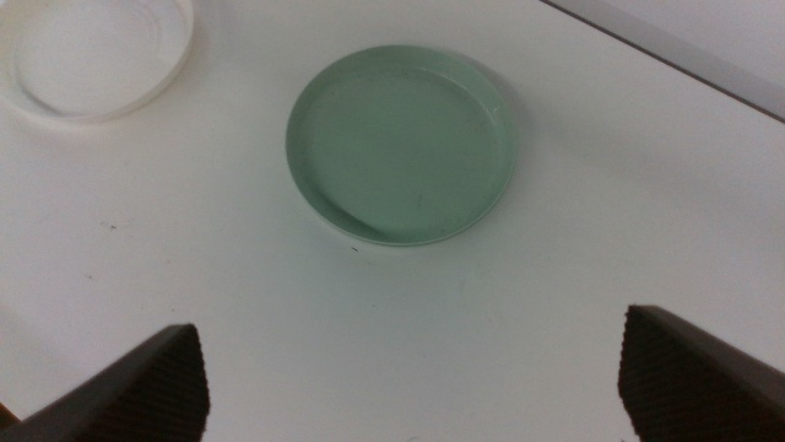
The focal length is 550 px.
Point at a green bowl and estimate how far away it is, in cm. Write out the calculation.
Location: (402, 140)
Edges: (286, 145), (515, 145)
Apparent size = 515 - 286 = 229 px
Real size ≈ 18.9 cm
Depth = focal length · real size / apparent size = 550 · 18.9 / 229 = 45.4 cm
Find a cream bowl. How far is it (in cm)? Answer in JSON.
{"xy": [99, 55], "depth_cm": 49.8}
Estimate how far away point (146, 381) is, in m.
0.095
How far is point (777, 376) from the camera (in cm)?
8.4
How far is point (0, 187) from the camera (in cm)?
45.6
